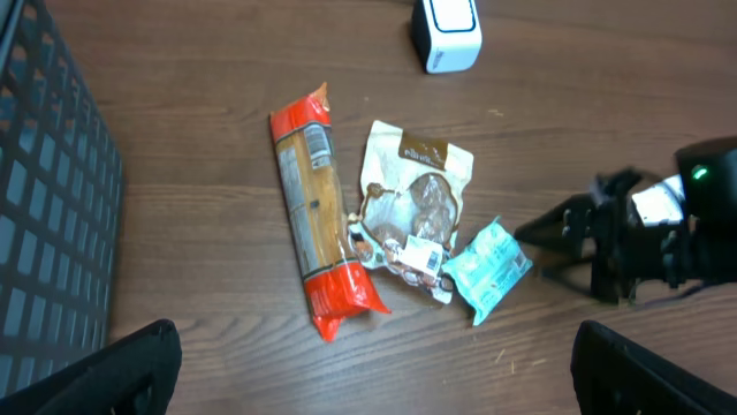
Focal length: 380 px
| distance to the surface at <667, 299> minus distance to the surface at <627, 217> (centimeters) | 12.3 |
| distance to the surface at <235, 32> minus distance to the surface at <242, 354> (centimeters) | 17.2 |
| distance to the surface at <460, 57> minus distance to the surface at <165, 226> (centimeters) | 16.0 |
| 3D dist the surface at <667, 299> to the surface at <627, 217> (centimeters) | 22.2 |
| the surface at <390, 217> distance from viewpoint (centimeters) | 47.0 |
